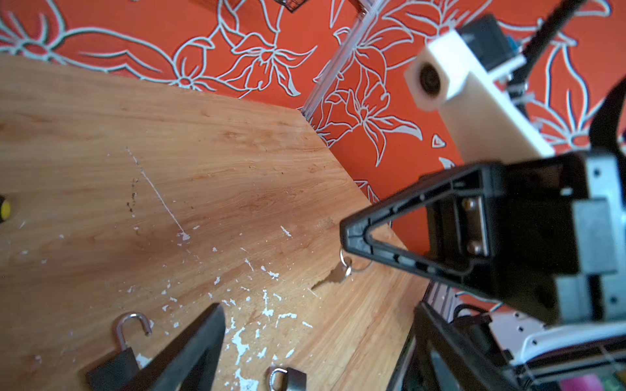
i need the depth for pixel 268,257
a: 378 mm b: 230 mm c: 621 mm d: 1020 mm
a: 378 mm
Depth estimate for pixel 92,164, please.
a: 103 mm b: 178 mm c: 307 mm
c: 307 mm
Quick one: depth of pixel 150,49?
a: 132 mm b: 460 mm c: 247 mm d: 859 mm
b: 460 mm
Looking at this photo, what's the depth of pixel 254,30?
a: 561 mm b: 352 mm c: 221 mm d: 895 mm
a: 561 mm
